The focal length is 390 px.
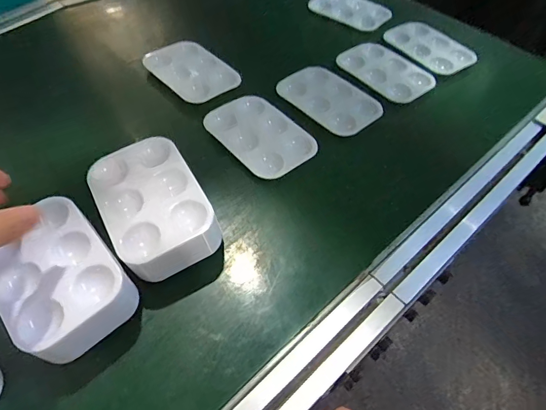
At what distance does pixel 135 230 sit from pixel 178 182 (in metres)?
0.058

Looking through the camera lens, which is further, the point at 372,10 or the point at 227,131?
the point at 372,10

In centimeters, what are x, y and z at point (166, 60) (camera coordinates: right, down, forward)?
(-14.3, -19.4, 51.7)

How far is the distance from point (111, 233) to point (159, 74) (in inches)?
10.02

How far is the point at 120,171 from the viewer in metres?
0.360

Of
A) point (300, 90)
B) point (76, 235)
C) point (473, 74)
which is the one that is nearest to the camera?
point (76, 235)

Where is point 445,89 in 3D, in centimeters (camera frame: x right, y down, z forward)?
(33.1, -22.3, 75.4)

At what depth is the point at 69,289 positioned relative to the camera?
0.298m

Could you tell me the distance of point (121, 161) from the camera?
1.197ft

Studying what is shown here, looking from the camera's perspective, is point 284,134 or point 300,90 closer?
point 284,134

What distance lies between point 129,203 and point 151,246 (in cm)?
4.8

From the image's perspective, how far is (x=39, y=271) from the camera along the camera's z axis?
0.307m

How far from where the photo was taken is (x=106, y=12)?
596mm

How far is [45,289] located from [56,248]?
0.115 feet

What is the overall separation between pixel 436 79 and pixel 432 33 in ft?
0.349

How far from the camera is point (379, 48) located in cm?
57.5

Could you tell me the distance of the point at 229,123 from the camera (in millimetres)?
447

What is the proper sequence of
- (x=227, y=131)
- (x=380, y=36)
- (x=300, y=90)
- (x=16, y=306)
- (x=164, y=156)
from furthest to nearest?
(x=380, y=36) > (x=300, y=90) > (x=227, y=131) > (x=164, y=156) > (x=16, y=306)

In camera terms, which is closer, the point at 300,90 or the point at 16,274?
the point at 16,274

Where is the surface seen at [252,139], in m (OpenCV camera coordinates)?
(-0.024, -0.074, 0.439)

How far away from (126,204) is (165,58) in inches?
10.44

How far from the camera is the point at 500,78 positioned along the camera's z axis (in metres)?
0.602

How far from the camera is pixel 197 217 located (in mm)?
335
